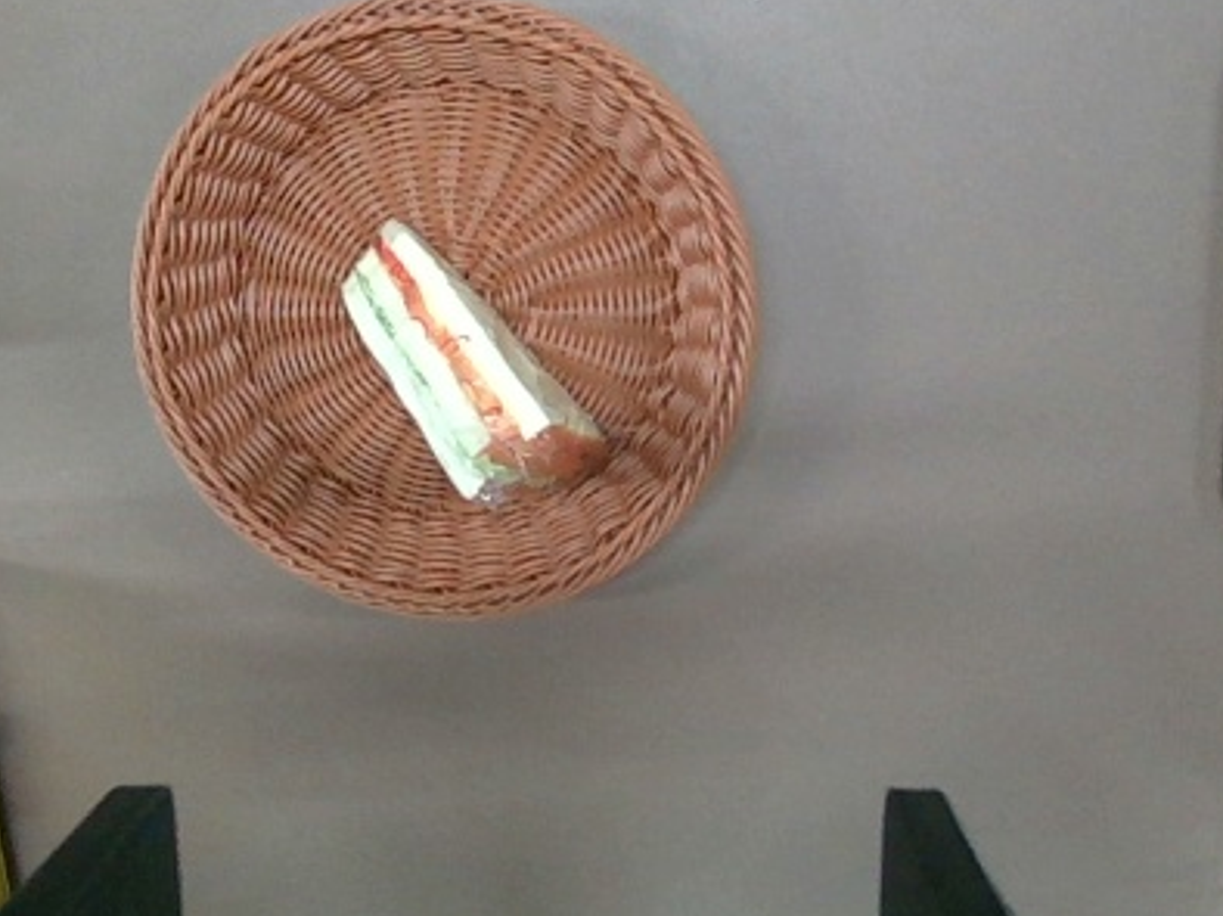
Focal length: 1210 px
Is the round reddish-brown wicker basket at <249, 222> too big across to fit between gripper fingers set to 40 cm? Reply YES or NO.
NO

Toward the round reddish-brown wicker basket at <249, 222>: must the sandwich at <467, 371> shift left or right in the frame?
left

Toward the sandwich at <467, 371>, does the round reddish-brown wicker basket at <249, 222> need to move up or down in the image?
down

